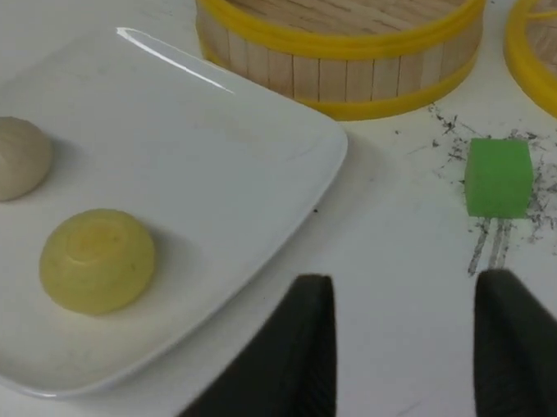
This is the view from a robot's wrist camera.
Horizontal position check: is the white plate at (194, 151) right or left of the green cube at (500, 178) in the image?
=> left
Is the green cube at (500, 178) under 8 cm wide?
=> Yes.
